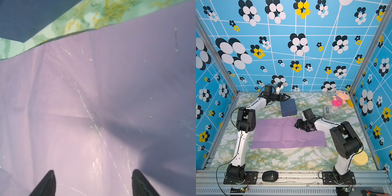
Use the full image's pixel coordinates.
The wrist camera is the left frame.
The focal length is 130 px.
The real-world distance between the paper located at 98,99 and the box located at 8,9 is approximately 103 millimetres.
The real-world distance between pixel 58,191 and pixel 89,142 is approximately 92 millimetres.
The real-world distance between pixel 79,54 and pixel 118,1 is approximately 51 millimetres.
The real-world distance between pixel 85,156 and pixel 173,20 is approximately 129 millimetres.
